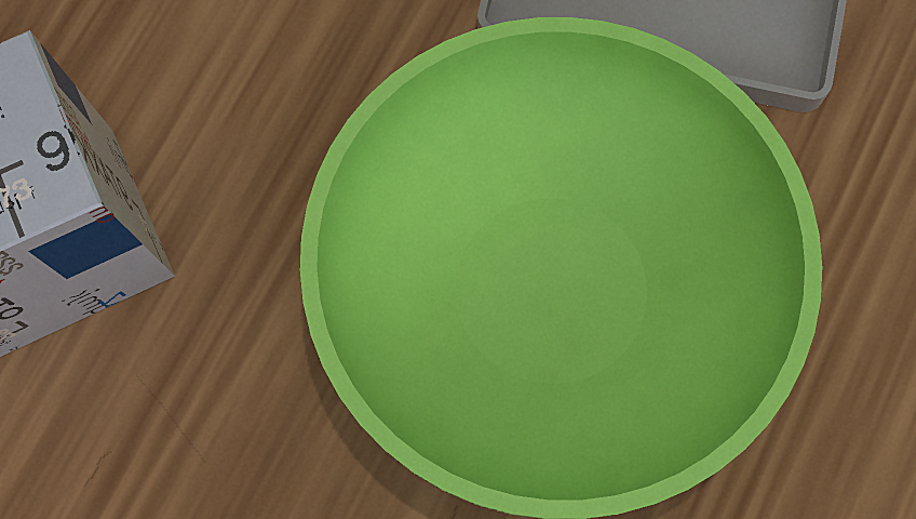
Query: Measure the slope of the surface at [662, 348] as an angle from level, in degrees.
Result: 23
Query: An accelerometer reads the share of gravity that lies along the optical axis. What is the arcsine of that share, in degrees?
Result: 74
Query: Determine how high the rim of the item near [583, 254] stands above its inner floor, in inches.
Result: 1.6
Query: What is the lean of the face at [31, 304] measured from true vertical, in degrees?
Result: 0
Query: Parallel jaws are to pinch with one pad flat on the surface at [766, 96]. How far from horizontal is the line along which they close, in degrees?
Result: 0
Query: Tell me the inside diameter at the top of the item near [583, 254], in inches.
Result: 5.3
